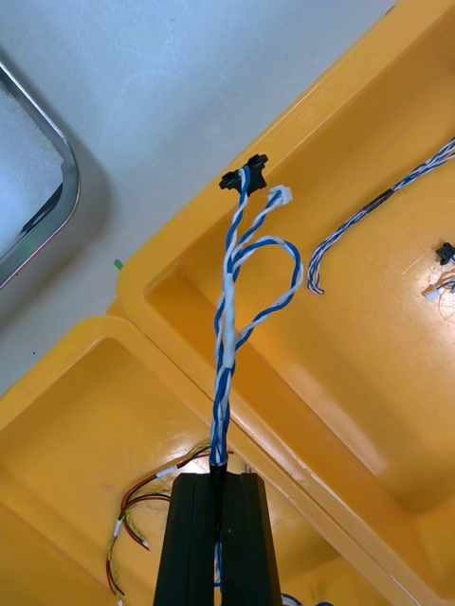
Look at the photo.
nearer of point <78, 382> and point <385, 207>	point <385, 207>
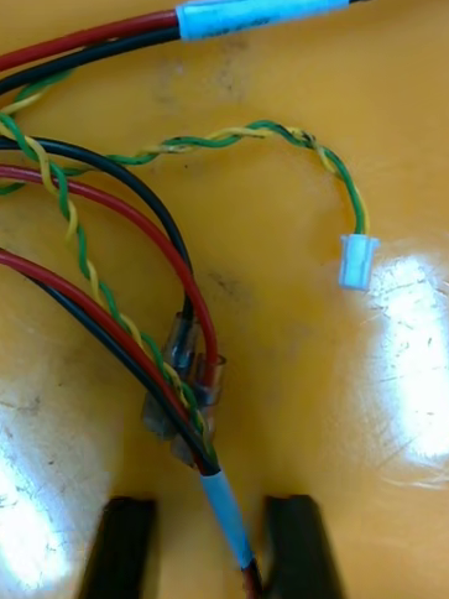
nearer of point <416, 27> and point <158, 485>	point <416, 27>
